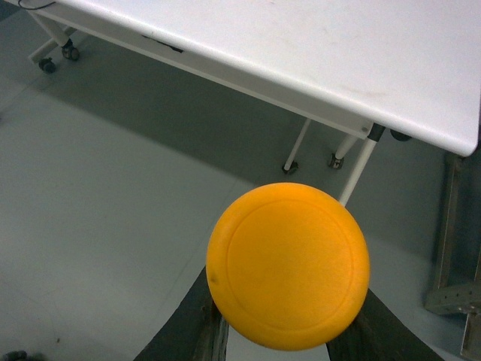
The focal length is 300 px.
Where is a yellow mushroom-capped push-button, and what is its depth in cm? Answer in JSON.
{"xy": [288, 265], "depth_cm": 6.8}
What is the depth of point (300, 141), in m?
1.191
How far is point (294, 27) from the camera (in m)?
0.494
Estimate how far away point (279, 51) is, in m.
0.466
